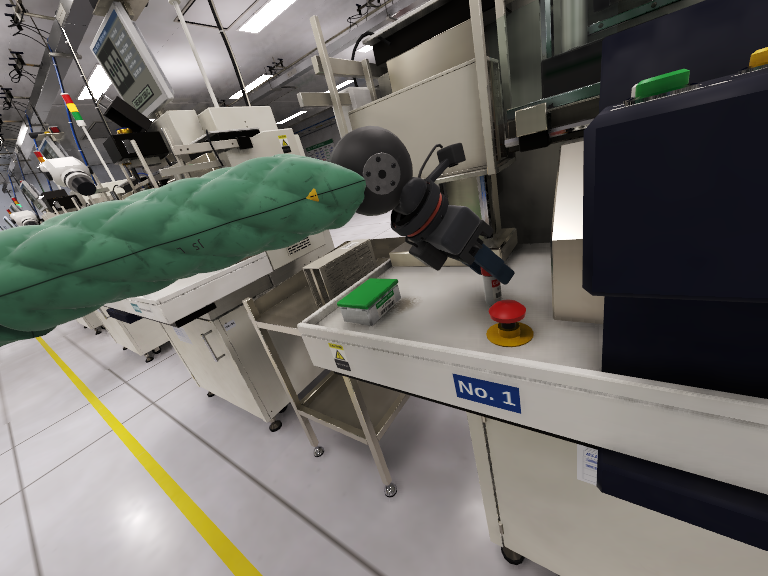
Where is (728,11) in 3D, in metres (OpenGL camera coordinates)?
(0.253, 0.203, -0.222)

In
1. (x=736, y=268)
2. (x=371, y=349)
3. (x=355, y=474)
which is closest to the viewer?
(x=736, y=268)

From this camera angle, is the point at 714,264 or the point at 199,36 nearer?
the point at 714,264

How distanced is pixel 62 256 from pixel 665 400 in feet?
1.569

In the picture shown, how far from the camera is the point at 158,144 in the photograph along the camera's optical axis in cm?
126.9

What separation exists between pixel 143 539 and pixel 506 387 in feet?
5.033

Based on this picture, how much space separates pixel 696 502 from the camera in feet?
0.775

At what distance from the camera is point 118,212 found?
24.9 centimetres

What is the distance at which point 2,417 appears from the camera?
2.266 meters

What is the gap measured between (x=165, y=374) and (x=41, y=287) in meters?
2.510

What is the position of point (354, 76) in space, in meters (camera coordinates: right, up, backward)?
(-0.058, 0.414, -0.592)

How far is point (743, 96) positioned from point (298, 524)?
133.3cm

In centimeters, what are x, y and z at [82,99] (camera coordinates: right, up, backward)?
(-395.0, 246.9, -395.9)

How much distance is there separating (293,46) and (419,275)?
16.247 feet

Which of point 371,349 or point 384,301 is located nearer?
point 371,349

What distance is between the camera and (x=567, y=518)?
23.30 inches

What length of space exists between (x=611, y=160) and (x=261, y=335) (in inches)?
41.51

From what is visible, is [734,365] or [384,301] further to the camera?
[384,301]

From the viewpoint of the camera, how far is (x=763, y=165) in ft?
0.386

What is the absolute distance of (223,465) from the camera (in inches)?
52.57

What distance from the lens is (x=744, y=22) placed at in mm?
217

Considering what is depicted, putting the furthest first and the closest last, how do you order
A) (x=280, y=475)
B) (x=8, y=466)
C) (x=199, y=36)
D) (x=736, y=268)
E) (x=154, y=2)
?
(x=199, y=36) → (x=154, y=2) → (x=8, y=466) → (x=280, y=475) → (x=736, y=268)

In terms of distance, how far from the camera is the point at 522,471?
602mm
